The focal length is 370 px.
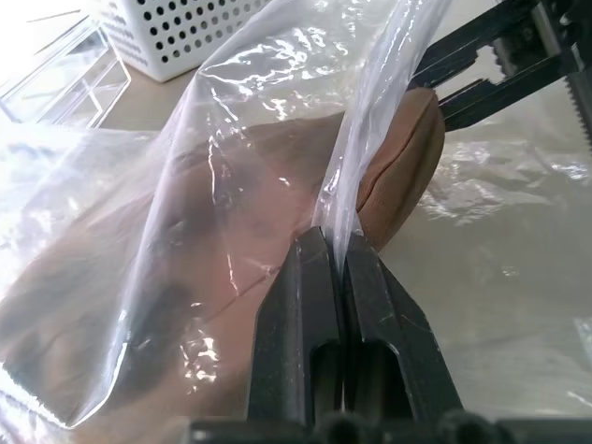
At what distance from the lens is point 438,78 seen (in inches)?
5.16

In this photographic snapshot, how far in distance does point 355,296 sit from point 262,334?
0.02 meters

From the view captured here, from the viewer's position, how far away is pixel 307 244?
8.1 centimetres

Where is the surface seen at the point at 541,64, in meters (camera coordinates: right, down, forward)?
(0.082, -0.052, 0.121)

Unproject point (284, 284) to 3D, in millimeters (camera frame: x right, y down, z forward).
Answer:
(-2, 12, 71)

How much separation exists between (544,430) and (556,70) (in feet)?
0.39

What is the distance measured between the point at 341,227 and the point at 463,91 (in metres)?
0.08

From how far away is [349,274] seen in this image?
0.08 m

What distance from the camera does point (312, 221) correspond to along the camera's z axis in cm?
10.1

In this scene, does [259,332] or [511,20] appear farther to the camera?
[511,20]

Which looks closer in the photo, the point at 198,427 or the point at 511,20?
the point at 198,427

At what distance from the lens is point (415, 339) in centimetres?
6.5

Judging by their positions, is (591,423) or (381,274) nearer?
(591,423)

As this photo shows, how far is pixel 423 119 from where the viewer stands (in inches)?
4.29

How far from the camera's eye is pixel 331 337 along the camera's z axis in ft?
0.20

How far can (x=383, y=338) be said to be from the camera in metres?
0.07

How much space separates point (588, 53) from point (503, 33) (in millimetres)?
26

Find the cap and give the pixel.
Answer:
[230,279]
